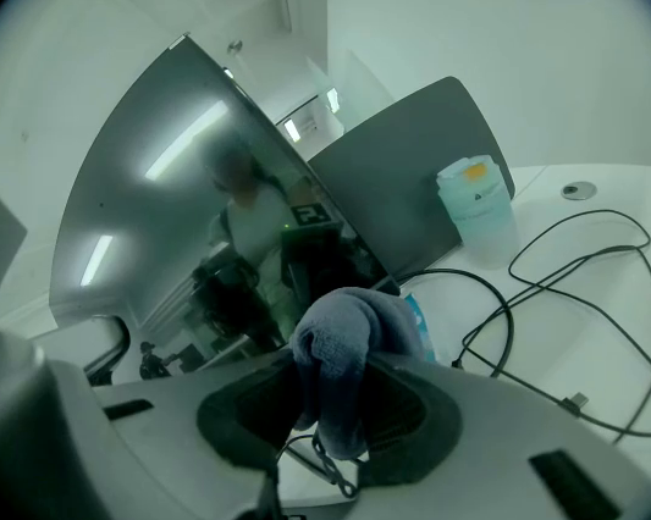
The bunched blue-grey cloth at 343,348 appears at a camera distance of 5.9 cm.
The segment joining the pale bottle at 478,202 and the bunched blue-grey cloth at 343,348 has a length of 20.1 cm.
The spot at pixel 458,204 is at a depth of 17.4 cm.
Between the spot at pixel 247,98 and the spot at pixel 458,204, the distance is 22.8 cm.
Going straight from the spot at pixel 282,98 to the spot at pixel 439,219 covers 293.6 cm.
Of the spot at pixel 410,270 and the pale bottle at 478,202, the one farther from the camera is the spot at pixel 410,270.
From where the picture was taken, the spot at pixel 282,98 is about 205.0 cm away.
